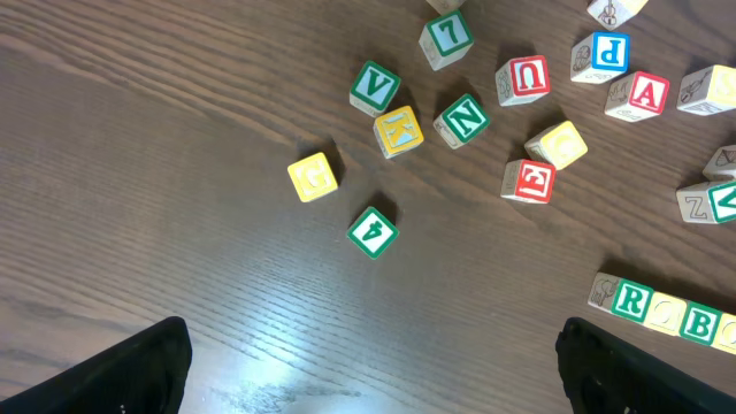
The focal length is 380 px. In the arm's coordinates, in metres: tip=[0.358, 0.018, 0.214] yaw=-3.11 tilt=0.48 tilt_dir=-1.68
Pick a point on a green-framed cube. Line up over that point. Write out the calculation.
Green-framed cube: pixel (372, 234)
Where the gripper would land: (351, 251)
Gap right in the image ≈ 0.015 m
Gap up in the image ≈ 0.017 m
Image right, in the arm's axes = (cos(yaw), sin(yaw)) = (cos(-3.11), sin(-3.11)) = (-1.000, -0.032)
Image up, in the arm's axes = (-sin(yaw), cos(yaw)) = (0.032, -1.000)
Move = gap right * image right + gap up * image up = 0.015 * (-1.000, -0.032) + 0.017 * (0.032, -1.000) = (-0.014, -0.017) m
New position = tip + move = (0.358, 0.018) + (-0.014, -0.017) = (0.344, 0.001) m
Length of the move = sqrt((-0.014)^2 + (-0.017)^2) = 0.022 m
Lined up before the move (within 0.02 m)? 0.022 >= 0.02, so no
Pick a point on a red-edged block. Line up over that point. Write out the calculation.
Red-edged block: pixel (527, 185)
Where the gripper would land: (351, 251)
Gap right in the image ≈ 0.137 m
Gap up in the image ≈ 0.055 m
Image right, in the arm's axes = (cos(yaw), sin(yaw)) = (cos(-3.11), sin(-3.11)) = (-1.000, -0.032)
Image up, in the arm's axes = (-sin(yaw), cos(yaw)) = (0.032, -1.000)
Move = gap right * image right + gap up * image up = 0.137 * (-1.000, -0.032) + 0.055 * (0.032, -1.000) = (-0.135, -0.059) m
New position = tip + move = (0.358, 0.018) + (-0.135, -0.059) = (0.223, -0.041) m
Length of the move = sqrt((-0.135)^2 + (-0.059)^2) = 0.147 m
Lined up before the move (within 0.02 m)? 0.147 >= 0.02, so no
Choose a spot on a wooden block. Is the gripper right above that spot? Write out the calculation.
Wooden block: pixel (637, 93)
Where the gripper would land: (351, 251)
Gap right in the image ≈ 0.227 m
Gap up in the image ≈ 0.130 m
Image right, in the arm's axes = (cos(yaw), sin(yaw)) = (cos(-3.11), sin(-3.11)) = (-1.000, -0.032)
Image up, in the arm's axes = (-sin(yaw), cos(yaw)) = (0.032, -1.000)
Move = gap right * image right + gap up * image up = 0.227 * (-1.000, -0.032) + 0.130 * (0.032, -1.000) = (-0.223, -0.137) m
New position = tip + move = (0.358, 0.018) + (-0.223, -0.137) = (0.135, -0.119) m
Length of the move = sqrt((-0.223)^2 + (-0.137)^2) = 0.262 m
Lined up (within 0.02 m)? 0.262 >= 0.02, so no
